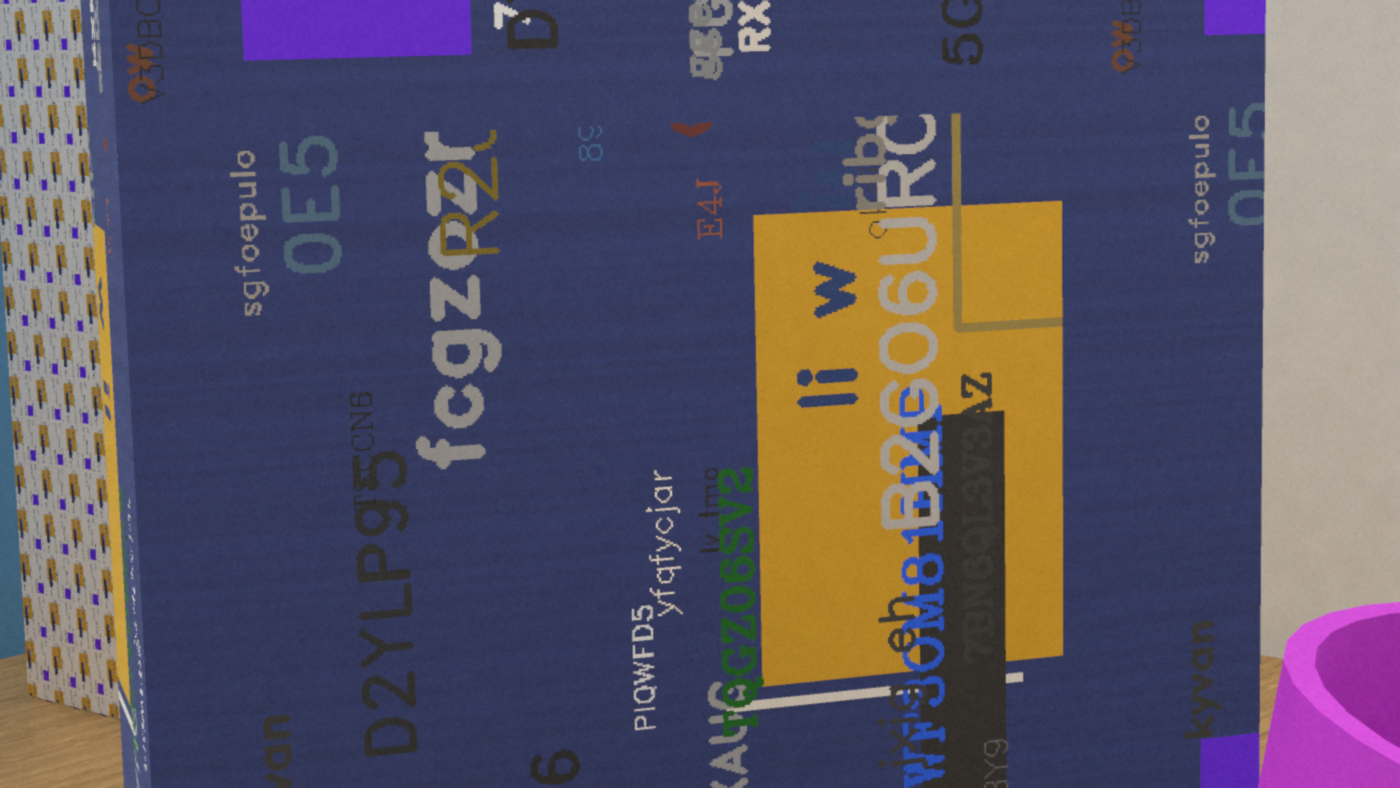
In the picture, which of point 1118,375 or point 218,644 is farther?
point 1118,375

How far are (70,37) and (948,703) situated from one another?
302.5cm

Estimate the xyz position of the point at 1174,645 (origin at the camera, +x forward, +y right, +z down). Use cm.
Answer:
(51.4, 9.3, 4.9)

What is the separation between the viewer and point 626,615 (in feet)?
1.570

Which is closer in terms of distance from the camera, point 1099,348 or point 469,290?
point 469,290

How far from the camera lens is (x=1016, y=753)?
0.507m

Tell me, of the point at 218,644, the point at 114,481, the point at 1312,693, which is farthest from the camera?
the point at 114,481

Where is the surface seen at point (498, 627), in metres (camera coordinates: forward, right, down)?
(0.471, -0.036, 0.042)

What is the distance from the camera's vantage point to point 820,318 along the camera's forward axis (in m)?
0.483

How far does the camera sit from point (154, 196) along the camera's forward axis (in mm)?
443

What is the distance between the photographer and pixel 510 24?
1.502ft

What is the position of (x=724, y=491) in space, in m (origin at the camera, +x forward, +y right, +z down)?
(0.481, 0.004, 0.018)

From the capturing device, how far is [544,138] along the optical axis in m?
0.462

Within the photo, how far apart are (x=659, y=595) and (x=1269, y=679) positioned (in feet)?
10.461

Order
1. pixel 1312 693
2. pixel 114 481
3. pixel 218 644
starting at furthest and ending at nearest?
pixel 114 481, pixel 218 644, pixel 1312 693

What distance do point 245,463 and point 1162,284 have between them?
0.178 m

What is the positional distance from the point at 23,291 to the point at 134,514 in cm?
314.8

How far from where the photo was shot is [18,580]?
3.842 m

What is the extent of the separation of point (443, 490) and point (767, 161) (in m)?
0.083

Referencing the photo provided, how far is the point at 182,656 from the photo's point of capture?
0.454m

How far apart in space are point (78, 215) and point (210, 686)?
3.036 metres

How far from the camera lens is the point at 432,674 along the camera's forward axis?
469mm
